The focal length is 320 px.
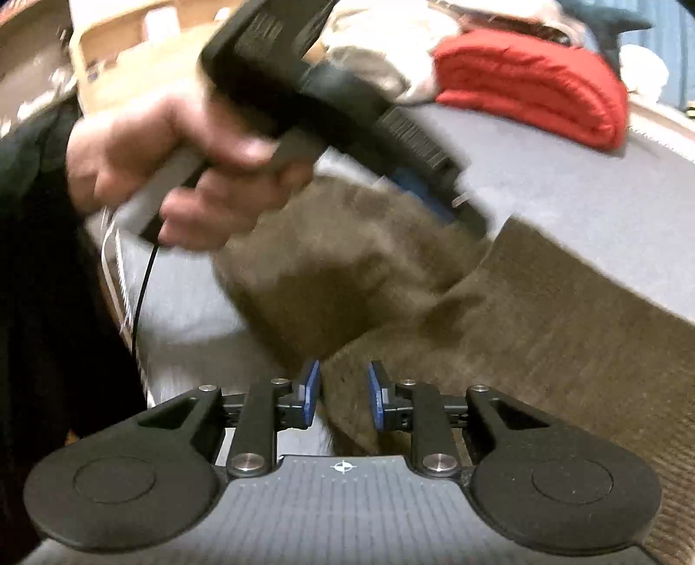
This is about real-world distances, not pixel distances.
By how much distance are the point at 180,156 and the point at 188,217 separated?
41 millimetres

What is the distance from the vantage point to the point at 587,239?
37.0 cm

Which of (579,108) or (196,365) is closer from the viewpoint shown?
(196,365)

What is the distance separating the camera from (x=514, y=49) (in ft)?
2.041

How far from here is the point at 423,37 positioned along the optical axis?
863mm

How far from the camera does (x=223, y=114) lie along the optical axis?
15.1 cm

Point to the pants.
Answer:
(542, 326)

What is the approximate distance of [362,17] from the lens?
38.45 inches

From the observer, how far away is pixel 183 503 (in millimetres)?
42

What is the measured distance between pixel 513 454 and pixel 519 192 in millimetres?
539

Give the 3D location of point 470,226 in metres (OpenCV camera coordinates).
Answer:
(0.083, -0.042, 0.200)

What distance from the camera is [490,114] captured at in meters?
0.867

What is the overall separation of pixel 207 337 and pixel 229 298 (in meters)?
0.057

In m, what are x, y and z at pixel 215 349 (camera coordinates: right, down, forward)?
(-0.132, 0.060, 0.309)

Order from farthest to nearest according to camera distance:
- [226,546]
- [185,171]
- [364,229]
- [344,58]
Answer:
[344,58] → [364,229] → [185,171] → [226,546]

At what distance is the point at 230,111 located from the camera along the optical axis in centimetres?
15.2

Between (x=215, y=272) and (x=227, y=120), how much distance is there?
10.76 inches

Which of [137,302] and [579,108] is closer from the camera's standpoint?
[137,302]
